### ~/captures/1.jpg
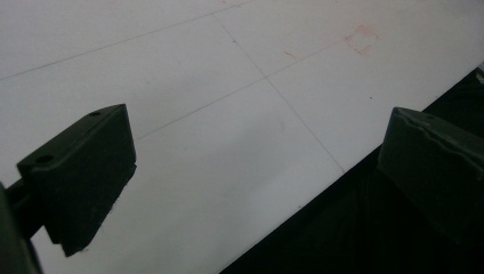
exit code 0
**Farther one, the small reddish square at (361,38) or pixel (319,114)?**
The small reddish square at (361,38)

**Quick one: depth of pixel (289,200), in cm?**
18.2 cm

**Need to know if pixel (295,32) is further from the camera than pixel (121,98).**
Yes

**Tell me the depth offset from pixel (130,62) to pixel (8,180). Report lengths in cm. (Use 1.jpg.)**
-5.5 cm

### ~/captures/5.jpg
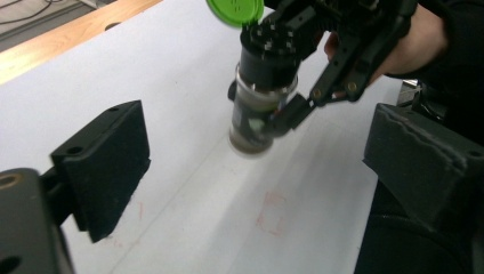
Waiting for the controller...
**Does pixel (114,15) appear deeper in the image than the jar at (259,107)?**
Yes

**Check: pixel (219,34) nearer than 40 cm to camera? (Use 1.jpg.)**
Yes

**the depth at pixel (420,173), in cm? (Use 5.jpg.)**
7.1 cm

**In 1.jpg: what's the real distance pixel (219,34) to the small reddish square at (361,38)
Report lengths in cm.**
16.1 cm

